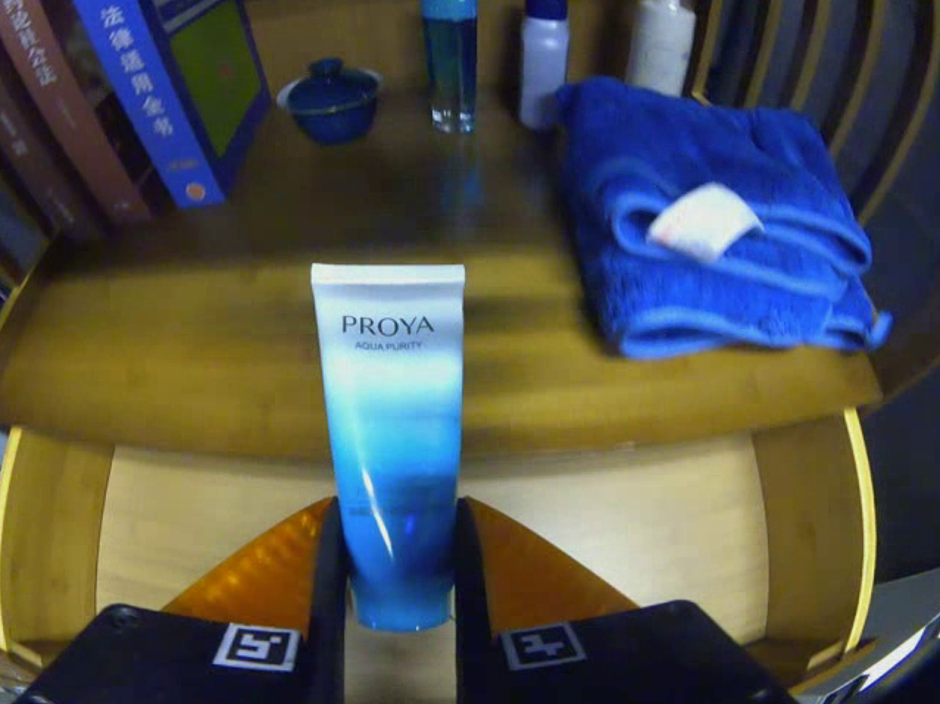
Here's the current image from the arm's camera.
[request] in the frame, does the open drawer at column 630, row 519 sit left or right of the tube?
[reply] right
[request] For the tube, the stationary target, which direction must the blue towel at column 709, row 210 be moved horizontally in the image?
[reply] left
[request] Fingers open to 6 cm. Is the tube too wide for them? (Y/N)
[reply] N
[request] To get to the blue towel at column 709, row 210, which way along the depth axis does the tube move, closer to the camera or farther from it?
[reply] farther
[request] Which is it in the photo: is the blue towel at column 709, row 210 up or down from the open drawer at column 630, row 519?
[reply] up
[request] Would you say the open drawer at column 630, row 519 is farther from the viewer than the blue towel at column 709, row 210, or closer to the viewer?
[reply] farther
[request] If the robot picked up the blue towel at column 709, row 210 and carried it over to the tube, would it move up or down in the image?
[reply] down
